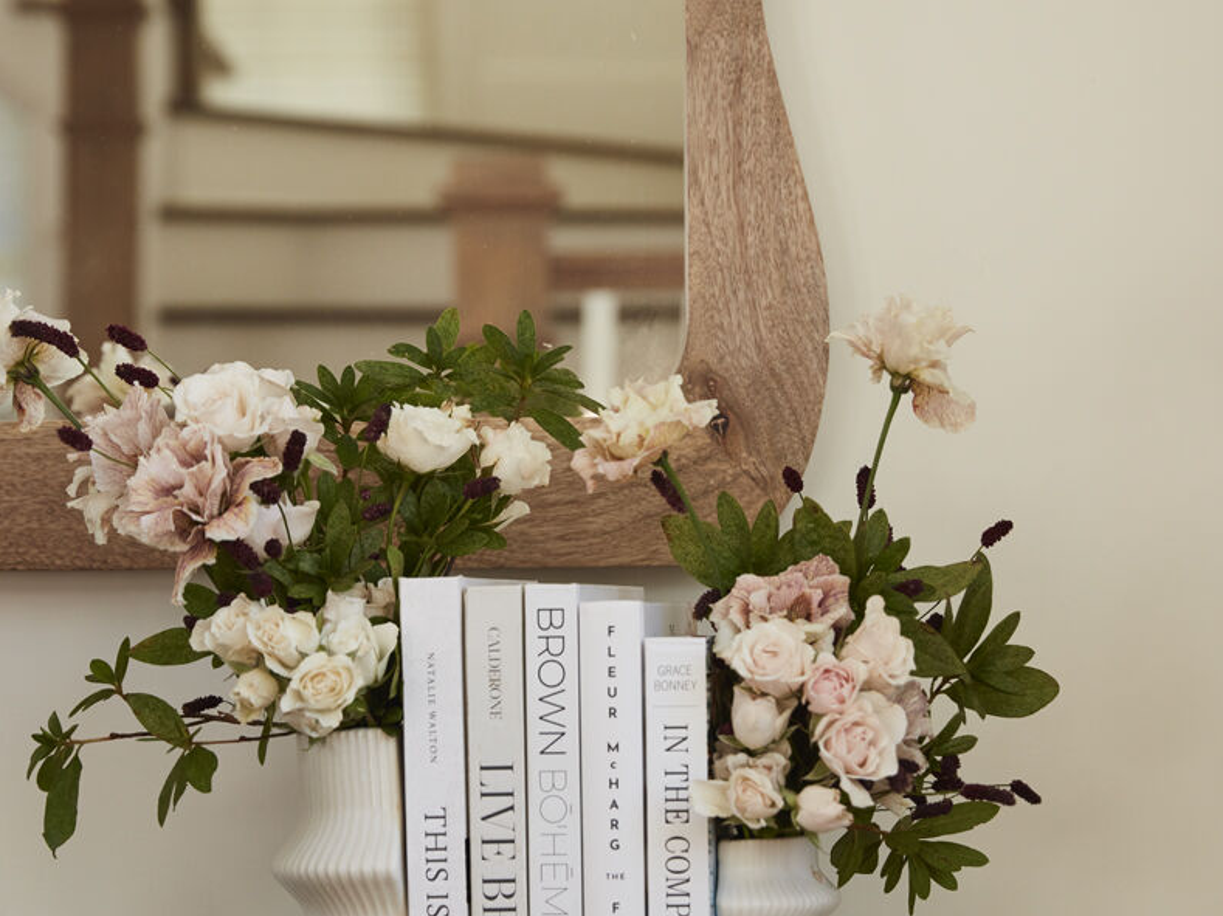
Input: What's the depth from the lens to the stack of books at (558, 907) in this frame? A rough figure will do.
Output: 110 cm.
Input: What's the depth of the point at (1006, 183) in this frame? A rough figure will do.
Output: 130 cm.
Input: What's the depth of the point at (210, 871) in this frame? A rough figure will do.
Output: 128 cm.
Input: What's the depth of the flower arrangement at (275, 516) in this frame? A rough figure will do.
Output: 107 cm.
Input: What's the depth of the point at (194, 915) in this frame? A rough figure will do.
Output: 128 cm.
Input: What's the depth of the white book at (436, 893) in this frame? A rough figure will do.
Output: 110 cm.
